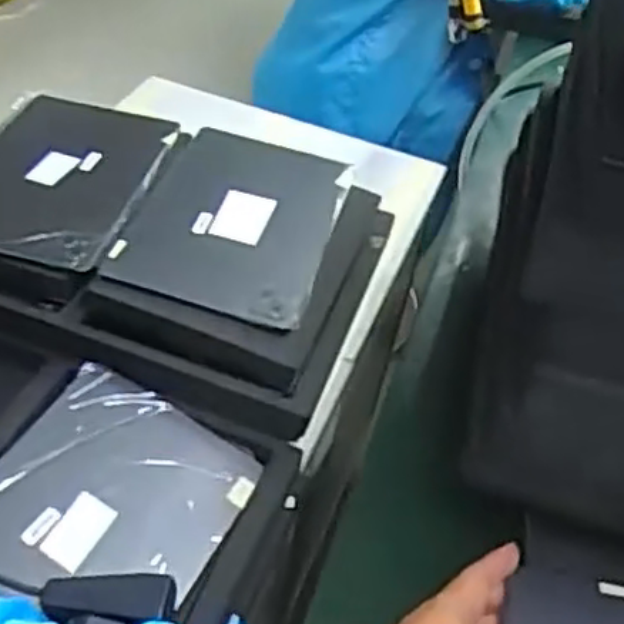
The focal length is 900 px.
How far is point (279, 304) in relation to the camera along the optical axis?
735 millimetres

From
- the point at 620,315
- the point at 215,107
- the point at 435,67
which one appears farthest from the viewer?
the point at 435,67

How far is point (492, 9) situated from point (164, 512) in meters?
0.872

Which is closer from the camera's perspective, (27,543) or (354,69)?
(27,543)

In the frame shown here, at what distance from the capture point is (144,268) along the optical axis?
0.733 meters

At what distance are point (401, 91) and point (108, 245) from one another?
28.67 inches

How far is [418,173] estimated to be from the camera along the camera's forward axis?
1143mm

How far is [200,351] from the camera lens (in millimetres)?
716

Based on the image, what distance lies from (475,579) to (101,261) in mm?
383

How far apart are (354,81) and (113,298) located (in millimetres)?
732

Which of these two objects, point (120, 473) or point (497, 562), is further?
point (120, 473)

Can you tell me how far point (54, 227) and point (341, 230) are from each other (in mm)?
264

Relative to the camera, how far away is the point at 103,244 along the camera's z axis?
0.749 m

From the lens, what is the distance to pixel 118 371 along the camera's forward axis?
719 millimetres

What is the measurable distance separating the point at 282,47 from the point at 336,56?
0.436 ft

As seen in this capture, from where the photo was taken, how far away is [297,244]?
80.1 cm

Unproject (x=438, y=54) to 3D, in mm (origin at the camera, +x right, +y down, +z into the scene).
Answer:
(183, -373, 1302)

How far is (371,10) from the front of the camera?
1282 millimetres

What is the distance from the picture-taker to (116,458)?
67.3cm

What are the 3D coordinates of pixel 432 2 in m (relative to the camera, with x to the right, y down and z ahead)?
(0.169, -0.434, 1.250)

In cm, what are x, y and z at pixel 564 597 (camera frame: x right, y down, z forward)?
(14.5, 16.4, 55.9)

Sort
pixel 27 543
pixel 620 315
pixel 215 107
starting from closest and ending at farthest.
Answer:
1. pixel 620 315
2. pixel 27 543
3. pixel 215 107
